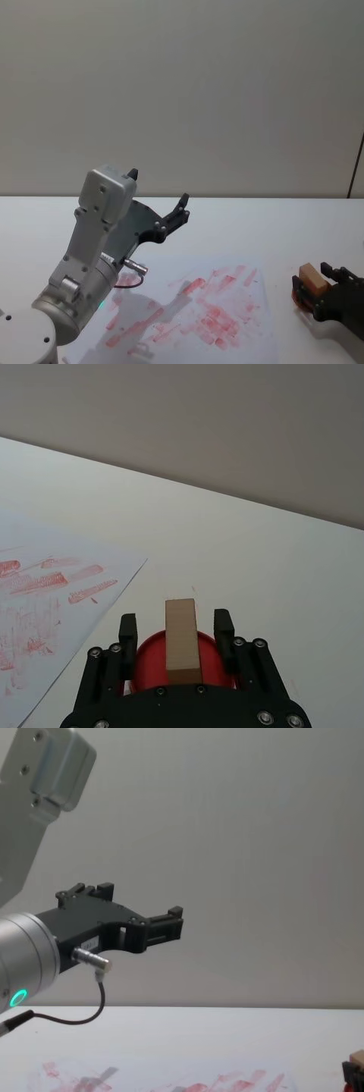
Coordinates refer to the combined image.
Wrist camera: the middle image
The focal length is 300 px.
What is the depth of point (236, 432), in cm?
32.7
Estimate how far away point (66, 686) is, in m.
0.188
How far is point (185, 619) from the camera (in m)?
0.157
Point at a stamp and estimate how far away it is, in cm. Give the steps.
Pixel: (181, 642)
Edge pixels: (165, 642), (197, 640)
Apparent size = sqrt((197 - 165)^2 + (642 - 640)^2) = 32 px
True size ≈ 1.6 cm
Distance from the camera = focal length * true size / apparent size = 300 * 1.6 / 32 = 15.0 cm
